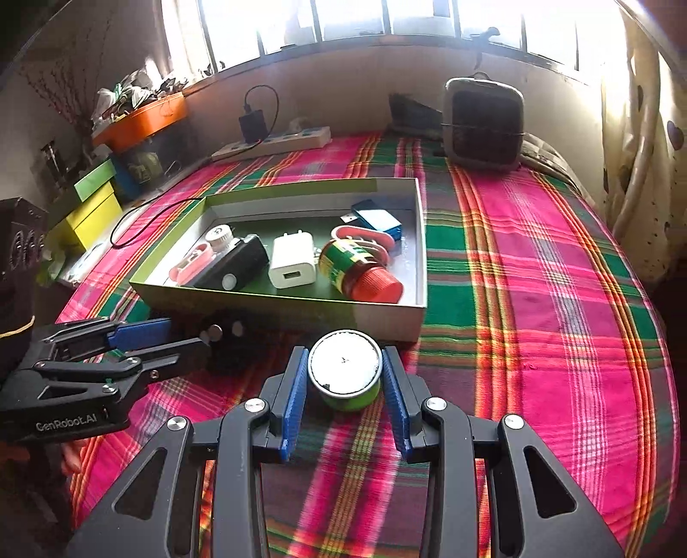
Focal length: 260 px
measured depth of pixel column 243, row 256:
19.6 cm.
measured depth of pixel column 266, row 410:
7.6 cm.
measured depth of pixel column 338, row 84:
42.2 cm.
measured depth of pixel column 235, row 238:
23.6 cm.
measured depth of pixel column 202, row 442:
6.3 cm.
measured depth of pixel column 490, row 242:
20.5 cm.
